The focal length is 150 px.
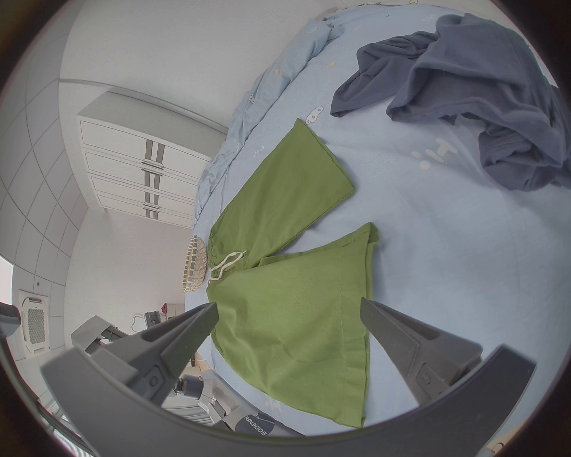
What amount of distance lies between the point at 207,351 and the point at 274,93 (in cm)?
103.2

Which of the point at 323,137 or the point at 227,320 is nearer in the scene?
the point at 323,137

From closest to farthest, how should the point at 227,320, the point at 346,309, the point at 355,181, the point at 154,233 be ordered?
the point at 346,309, the point at 355,181, the point at 227,320, the point at 154,233

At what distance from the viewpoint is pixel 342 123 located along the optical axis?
21.5cm

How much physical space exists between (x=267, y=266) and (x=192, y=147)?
149.7cm

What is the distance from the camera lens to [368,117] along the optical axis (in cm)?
17.8

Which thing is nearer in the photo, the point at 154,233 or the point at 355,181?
the point at 355,181

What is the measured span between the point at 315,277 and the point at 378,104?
0.839ft

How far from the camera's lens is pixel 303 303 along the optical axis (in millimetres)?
159

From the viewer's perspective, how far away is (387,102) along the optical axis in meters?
0.154

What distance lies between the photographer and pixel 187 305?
0.921 m

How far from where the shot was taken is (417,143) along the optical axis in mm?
122

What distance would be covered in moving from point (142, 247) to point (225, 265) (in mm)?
3207

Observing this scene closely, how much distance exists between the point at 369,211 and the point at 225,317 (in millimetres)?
356

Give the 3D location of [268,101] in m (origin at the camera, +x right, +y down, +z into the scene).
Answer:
(-0.065, -0.504, 0.498)

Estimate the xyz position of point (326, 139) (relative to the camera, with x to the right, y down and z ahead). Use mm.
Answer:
(72, -152, 236)

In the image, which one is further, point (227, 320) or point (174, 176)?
point (174, 176)

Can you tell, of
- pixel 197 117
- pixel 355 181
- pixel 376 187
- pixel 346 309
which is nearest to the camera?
pixel 346 309

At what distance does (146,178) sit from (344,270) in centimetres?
206.1

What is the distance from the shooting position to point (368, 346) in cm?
11.9

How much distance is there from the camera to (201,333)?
0.066m

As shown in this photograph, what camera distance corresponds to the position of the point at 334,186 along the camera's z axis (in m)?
0.187

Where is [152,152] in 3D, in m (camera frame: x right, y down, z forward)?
(-1.237, -0.716, 1.066)
